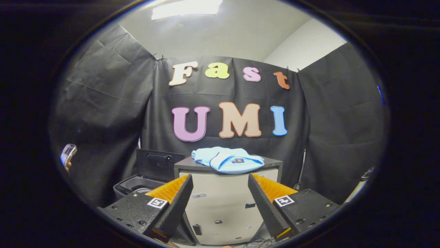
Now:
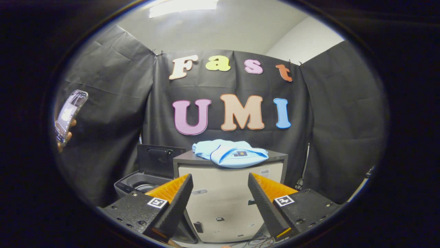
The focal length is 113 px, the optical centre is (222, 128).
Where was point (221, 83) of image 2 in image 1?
[220, 91]
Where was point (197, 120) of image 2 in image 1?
[196, 126]
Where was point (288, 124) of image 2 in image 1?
[285, 132]
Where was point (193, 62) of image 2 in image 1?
[193, 68]
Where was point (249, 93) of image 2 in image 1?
[247, 101]
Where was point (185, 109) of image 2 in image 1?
[184, 116]
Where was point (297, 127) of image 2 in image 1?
[293, 134]
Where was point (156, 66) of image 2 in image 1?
[157, 72]
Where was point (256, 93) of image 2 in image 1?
[254, 101]
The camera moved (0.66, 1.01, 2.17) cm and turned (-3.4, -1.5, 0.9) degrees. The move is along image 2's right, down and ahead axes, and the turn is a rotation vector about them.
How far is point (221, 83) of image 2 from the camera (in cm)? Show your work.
Match in image 1: (220, 91)
Lens distortion: too large to triangulate
Depth by eye ≈ 83.6 cm
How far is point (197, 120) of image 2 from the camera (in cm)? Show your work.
Match in image 1: (196, 126)
Lens distortion: small
Without the rotation = (196, 126) rotated by (3.4, 1.5, -0.9) degrees = (199, 120)
Disparity in x = 199 - 197 = 2 px, too small to triangulate
Depth by eye ≈ 81.3 cm
